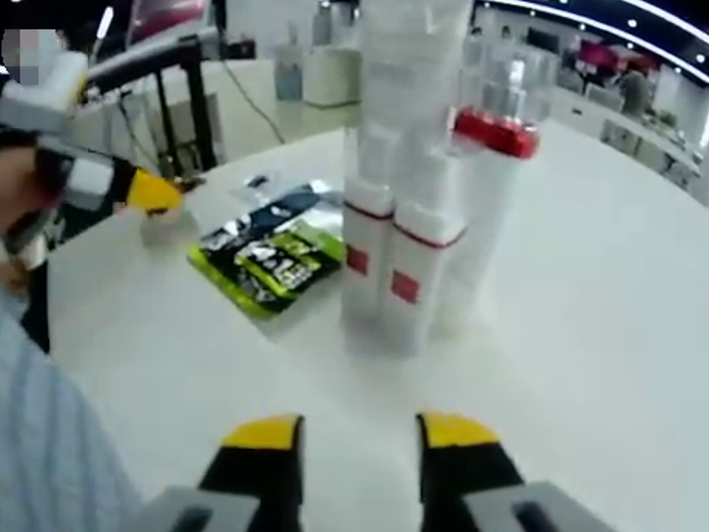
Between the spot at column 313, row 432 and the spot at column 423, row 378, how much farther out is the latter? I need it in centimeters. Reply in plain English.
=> The camera's distance to the spot at column 423, row 378 is greater than its distance to the spot at column 313, row 432 by 2.6 cm.
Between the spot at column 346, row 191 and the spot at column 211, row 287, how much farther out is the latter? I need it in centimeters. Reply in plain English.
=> The camera's distance to the spot at column 211, row 287 is greater than its distance to the spot at column 346, row 191 by 7.1 cm.
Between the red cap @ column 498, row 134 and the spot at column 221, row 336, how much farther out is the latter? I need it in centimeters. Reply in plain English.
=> The camera's distance to the spot at column 221, row 336 is greater than its distance to the red cap @ column 498, row 134 by 7.5 cm.
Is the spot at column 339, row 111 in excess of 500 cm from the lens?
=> no
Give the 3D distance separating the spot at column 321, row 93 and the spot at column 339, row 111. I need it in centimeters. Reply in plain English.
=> The Euclidean distance from the spot at column 321, row 93 to the spot at column 339, row 111 measures 28.0 cm.
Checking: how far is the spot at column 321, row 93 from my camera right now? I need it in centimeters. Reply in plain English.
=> The spot at column 321, row 93 is at a depth of 291.7 cm.
